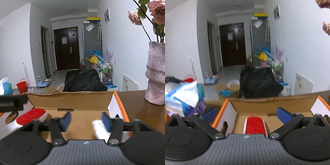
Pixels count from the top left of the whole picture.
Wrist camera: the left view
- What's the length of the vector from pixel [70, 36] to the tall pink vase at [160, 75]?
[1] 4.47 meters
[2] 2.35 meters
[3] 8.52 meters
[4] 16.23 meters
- 1
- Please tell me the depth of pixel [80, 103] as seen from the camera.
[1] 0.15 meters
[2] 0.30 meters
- 2
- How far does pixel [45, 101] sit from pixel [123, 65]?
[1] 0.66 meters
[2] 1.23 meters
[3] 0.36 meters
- 2
